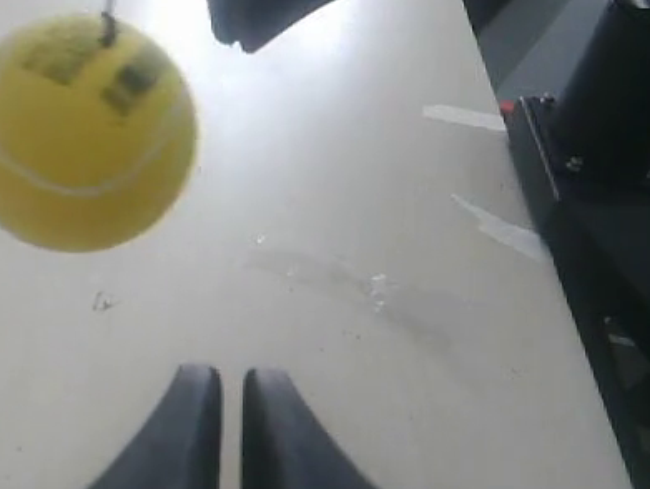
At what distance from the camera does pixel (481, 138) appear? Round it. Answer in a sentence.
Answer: Pixel (481, 138) has a depth from the camera of 0.53 m.
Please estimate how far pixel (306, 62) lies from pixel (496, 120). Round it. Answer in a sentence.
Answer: The 3D distance between pixel (306, 62) and pixel (496, 120) comes to 0.13 m.
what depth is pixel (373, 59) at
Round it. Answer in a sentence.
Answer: Pixel (373, 59) has a depth from the camera of 0.58 m.
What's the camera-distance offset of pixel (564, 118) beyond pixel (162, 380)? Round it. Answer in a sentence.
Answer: Measured from the camera, pixel (564, 118) sits behind pixel (162, 380) by 0.16 m.
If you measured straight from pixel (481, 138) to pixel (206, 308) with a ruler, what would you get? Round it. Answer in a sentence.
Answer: Pixel (481, 138) and pixel (206, 308) are 0.25 m apart.
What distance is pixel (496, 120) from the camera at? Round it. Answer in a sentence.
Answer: The depth at pixel (496, 120) is 0.55 m.
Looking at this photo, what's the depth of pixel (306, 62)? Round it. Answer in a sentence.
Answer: The estimated depth of pixel (306, 62) from the camera is 0.55 m.
